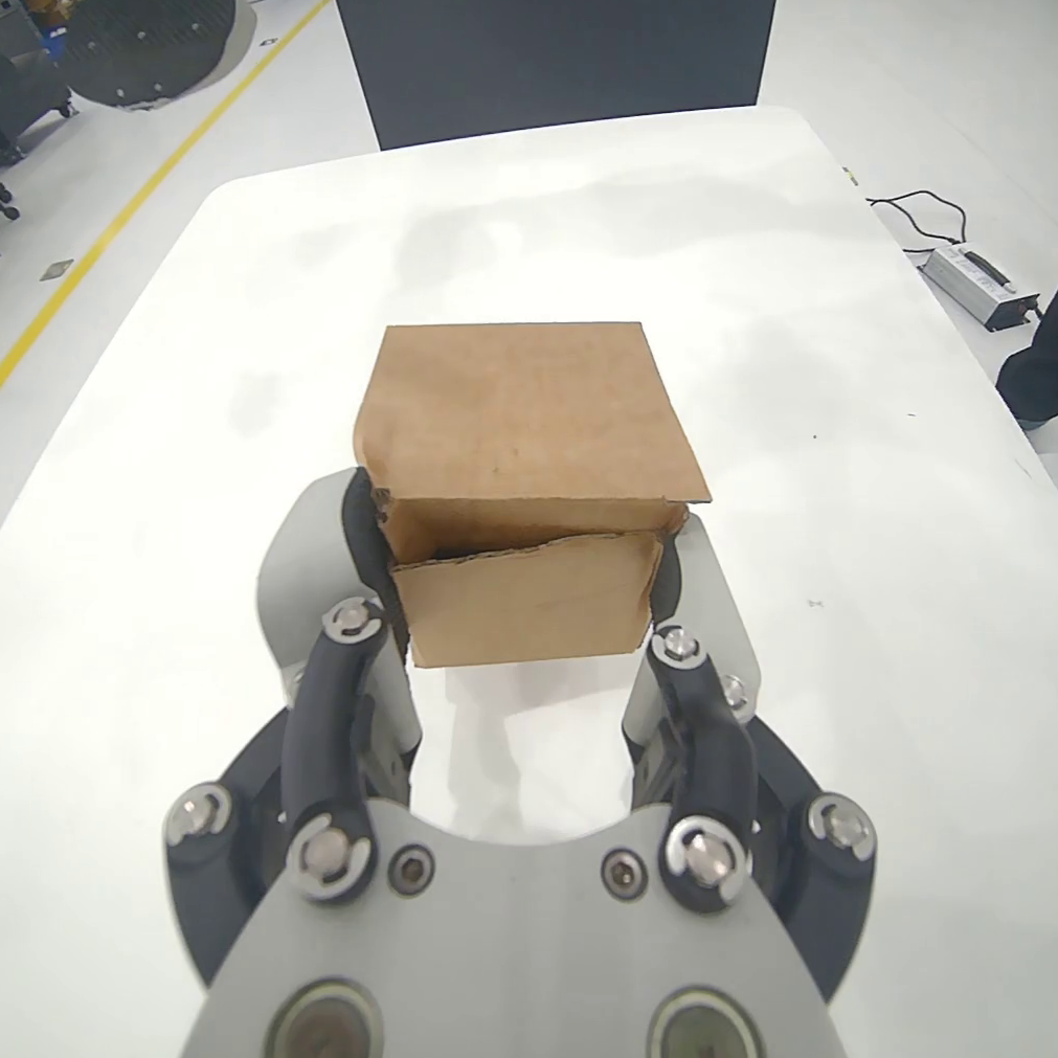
The brown carton width?
~7.1 cm

the depth at the brown carton?
~11.1 cm

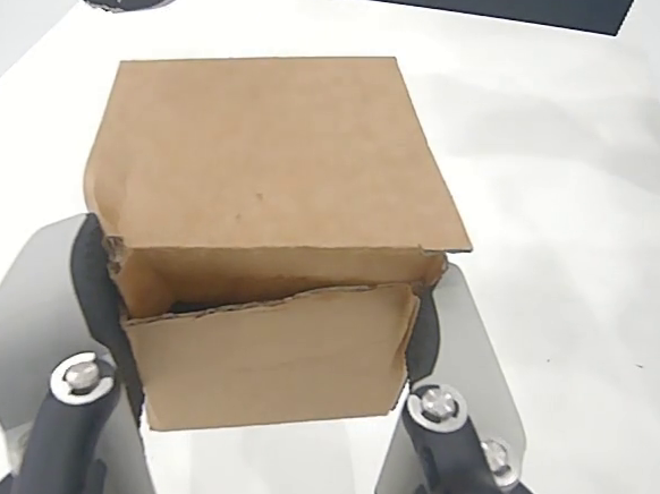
the depth at the brown carton?
~11.4 cm

